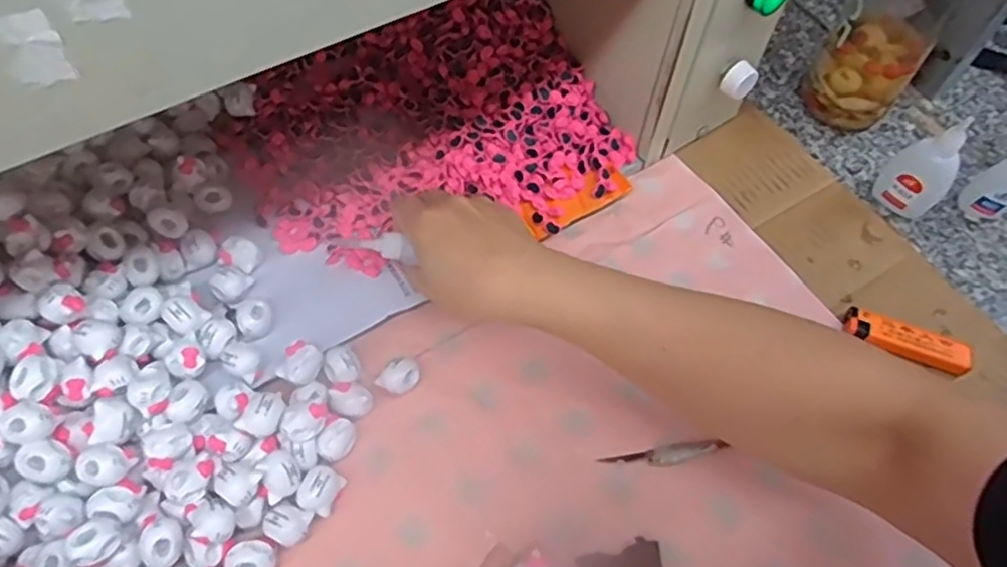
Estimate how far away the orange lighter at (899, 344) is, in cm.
47.8
